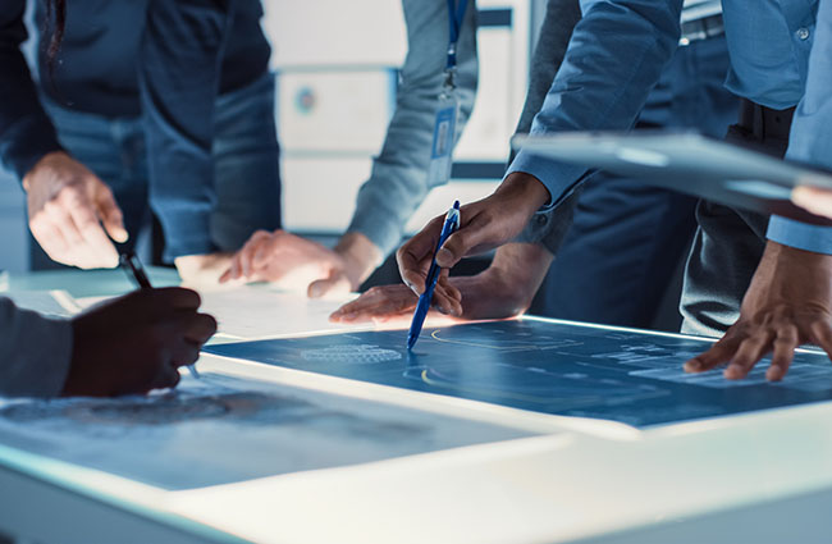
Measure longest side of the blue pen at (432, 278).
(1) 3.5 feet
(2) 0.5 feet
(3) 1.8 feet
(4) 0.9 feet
2

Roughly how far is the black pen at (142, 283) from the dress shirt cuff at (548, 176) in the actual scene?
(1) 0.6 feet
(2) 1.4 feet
2

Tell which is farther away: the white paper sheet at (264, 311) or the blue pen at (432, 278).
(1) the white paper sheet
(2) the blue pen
1

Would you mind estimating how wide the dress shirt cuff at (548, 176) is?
0.2 feet.

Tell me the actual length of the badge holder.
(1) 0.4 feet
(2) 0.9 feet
1

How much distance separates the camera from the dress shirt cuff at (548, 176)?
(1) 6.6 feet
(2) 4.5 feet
2

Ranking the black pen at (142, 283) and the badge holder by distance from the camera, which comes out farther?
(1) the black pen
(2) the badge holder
2

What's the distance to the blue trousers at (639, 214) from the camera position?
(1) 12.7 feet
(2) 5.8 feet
2

